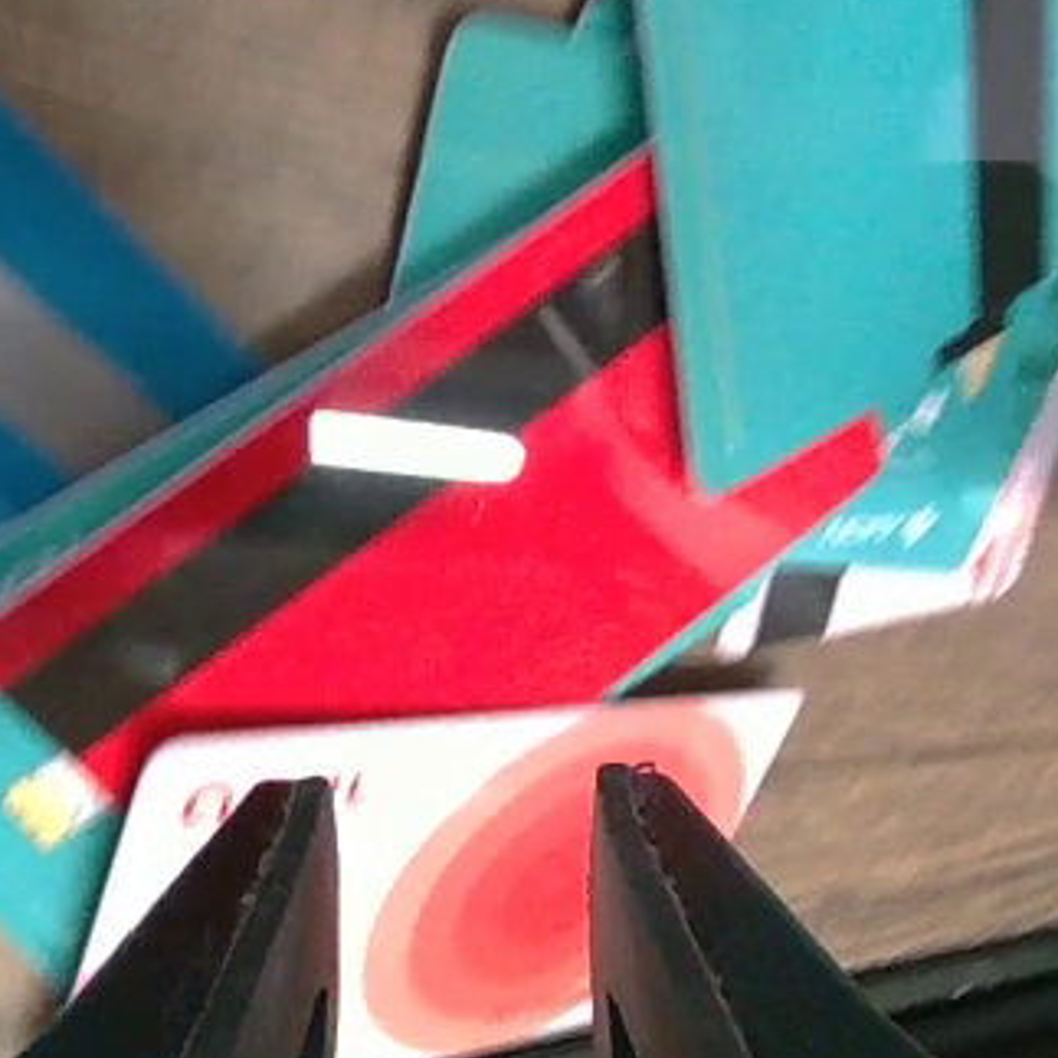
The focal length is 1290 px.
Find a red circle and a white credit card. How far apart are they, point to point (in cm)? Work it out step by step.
Red circle: at (479, 951), depth ≈ 15.3 cm
White credit card: at (463, 813), depth ≈ 14.1 cm
Difference in the image plane ≈ 2.1 cm
Depth difference = 15.3 − 14.1 = 1.2 cm
Straight-line distance = √(difference in the image plane² + depth difference²) = √(2.1² + 1.2²) = 2.4 cm
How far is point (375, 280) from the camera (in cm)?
11.0
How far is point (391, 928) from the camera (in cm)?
14.4
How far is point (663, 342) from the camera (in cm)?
12.6
